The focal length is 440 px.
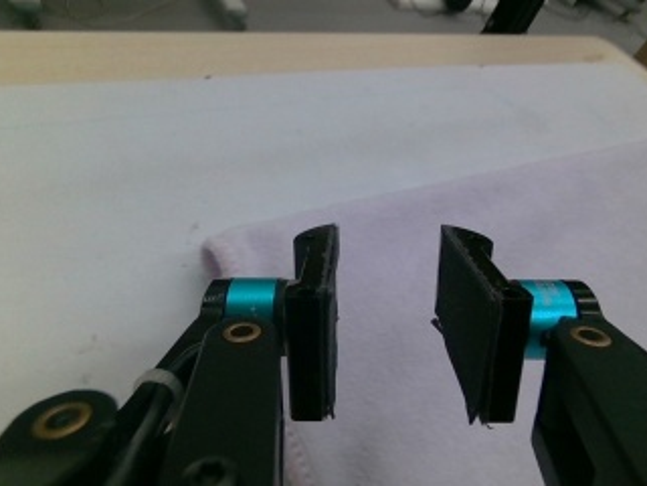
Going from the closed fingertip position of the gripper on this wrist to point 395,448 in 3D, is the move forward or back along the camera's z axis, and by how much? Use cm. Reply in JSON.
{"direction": "forward", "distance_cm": 2.2}

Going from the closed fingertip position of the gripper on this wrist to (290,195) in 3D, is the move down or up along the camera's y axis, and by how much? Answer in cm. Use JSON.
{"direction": "up", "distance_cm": 2.8}

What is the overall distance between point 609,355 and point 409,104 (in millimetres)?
220

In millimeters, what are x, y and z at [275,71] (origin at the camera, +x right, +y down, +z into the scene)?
(-28, -102, 263)

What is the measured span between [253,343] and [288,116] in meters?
0.17

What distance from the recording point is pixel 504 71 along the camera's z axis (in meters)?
0.32

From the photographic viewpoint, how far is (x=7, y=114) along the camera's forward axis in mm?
180

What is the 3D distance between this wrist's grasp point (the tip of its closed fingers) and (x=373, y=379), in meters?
0.05

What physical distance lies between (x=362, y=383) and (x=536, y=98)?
0.862 feet

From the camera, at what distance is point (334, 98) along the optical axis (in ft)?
0.80

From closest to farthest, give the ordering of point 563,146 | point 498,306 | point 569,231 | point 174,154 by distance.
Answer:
point 498,306
point 174,154
point 569,231
point 563,146

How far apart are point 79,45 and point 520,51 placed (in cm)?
35.2

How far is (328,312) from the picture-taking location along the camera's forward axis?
7.4 cm

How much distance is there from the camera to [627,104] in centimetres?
34.5

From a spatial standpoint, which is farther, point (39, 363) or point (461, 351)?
point (39, 363)

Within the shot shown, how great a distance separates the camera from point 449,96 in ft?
0.91

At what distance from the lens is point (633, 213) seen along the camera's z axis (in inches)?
9.81

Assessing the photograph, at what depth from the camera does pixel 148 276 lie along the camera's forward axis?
151 mm

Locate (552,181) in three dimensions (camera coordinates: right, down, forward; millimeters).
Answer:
(132, -35, 244)

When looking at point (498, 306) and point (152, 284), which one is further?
point (152, 284)

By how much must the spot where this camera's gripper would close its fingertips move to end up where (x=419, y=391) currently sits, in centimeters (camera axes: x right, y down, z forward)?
(1.7, 4.3, 3.6)

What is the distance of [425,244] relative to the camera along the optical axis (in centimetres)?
19.2

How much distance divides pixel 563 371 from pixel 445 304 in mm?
34

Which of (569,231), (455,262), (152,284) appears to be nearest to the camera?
(455,262)

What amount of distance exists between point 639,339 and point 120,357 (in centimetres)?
21.0

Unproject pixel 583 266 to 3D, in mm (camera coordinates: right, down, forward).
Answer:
(128, 11, 208)

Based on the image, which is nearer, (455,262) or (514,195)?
(455,262)
